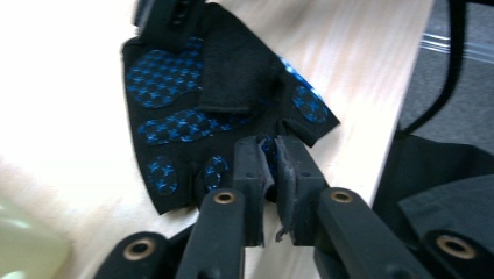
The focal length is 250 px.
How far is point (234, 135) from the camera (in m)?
0.109
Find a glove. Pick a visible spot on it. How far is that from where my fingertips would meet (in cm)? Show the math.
Where the fingertips would meet: pixel (268, 156), depth ≈ 11.4 cm
Glove: pixel (211, 95), depth ≈ 11.7 cm
Forward = object depth − fingertip depth = 11.7 − 11.4 = 0.3 cm
Right of the fingertips ≈ -2.6 cm
Down from the fingertips ≈ -2.8 cm
Distance = √(forward² + right² + down²) = √(0.3² + (-2.6)² + (-2.8)²) = 3.8 cm
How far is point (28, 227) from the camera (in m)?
0.097
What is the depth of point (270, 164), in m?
0.092
